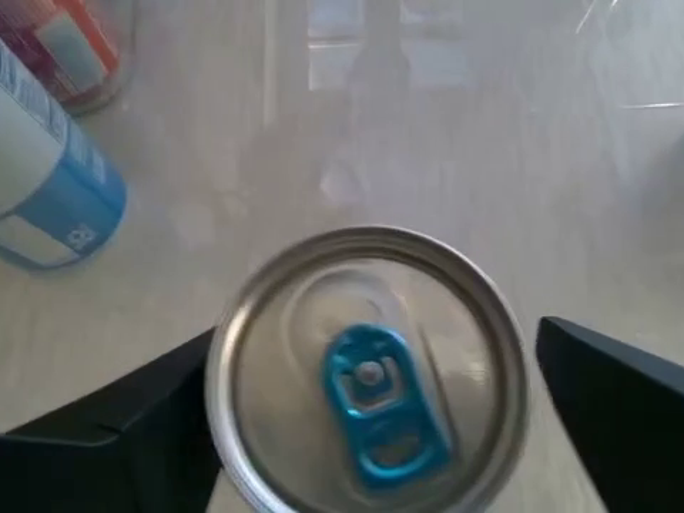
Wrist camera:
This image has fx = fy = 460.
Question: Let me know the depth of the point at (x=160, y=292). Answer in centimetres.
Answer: ~21.8 centimetres

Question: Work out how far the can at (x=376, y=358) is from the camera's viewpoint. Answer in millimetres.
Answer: ~75 millimetres

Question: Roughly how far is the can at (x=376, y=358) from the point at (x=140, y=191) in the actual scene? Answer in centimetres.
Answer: ~20.1 centimetres

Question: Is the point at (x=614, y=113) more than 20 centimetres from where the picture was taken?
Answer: yes

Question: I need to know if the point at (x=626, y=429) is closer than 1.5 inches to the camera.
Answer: no

